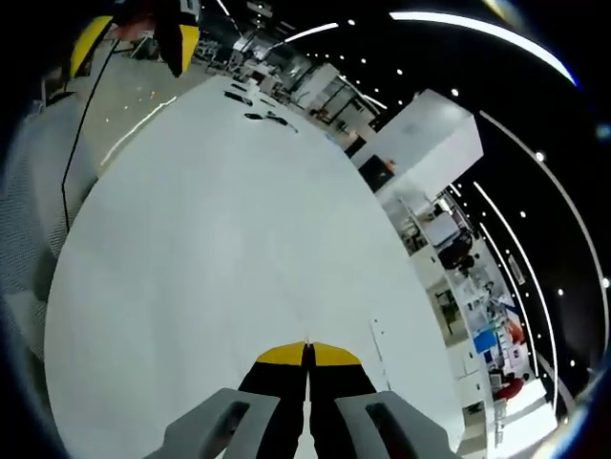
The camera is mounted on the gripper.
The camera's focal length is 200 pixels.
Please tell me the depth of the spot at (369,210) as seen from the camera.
0.931m

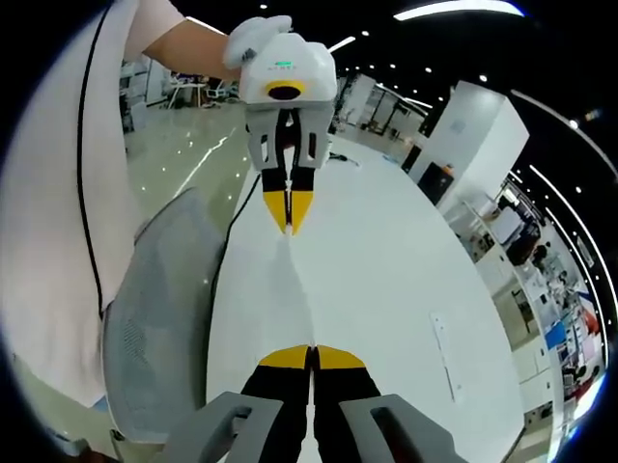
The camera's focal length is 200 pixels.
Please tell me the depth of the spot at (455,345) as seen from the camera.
0.457m

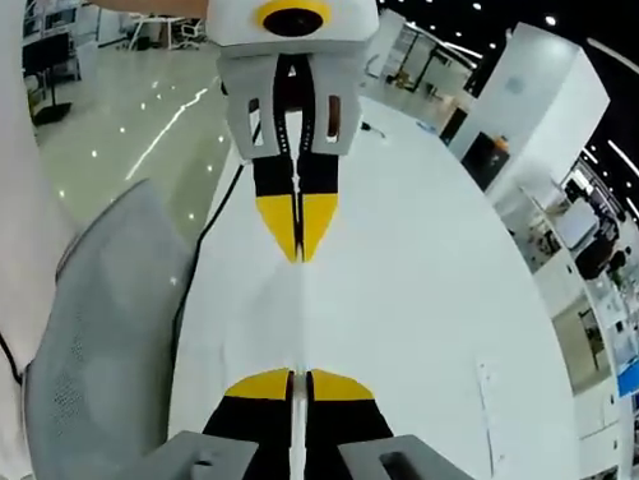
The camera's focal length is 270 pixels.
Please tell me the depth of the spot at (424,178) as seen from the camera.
0.983m

